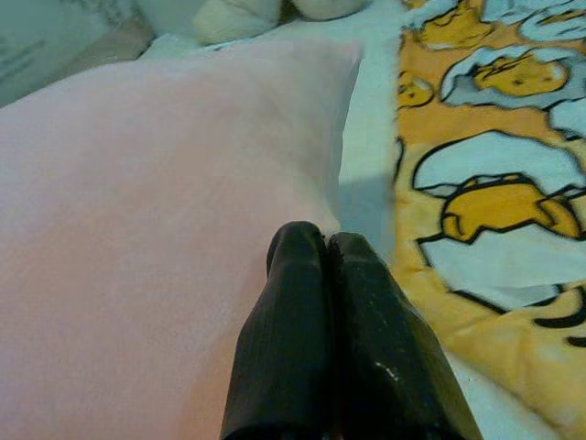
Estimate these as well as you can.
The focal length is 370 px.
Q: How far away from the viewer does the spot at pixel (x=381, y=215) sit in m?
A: 0.347
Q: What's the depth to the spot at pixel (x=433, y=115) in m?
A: 0.441
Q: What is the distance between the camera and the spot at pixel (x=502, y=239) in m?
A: 0.284
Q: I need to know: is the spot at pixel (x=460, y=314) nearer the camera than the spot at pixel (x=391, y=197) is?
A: yes
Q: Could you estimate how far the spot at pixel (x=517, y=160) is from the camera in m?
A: 0.345
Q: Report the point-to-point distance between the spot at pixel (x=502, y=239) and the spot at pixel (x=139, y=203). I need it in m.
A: 0.264
